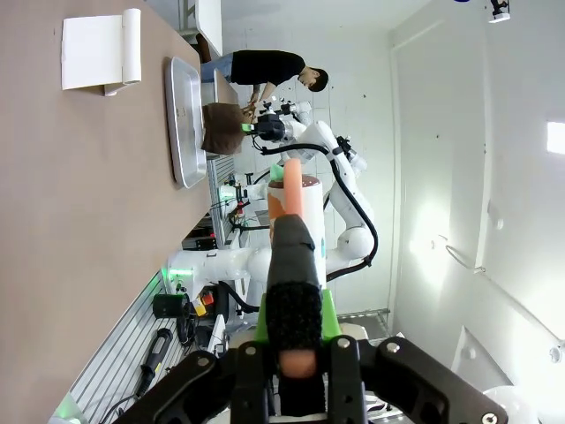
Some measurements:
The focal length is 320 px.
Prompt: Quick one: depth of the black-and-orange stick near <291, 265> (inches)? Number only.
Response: 4.9

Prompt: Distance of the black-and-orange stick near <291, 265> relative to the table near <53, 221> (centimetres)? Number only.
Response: 33.8

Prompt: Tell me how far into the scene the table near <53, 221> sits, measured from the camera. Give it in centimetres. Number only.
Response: 30.9

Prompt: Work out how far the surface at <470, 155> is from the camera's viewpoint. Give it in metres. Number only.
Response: 2.316

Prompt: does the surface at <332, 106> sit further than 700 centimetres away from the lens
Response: no

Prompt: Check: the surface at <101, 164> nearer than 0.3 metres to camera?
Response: no

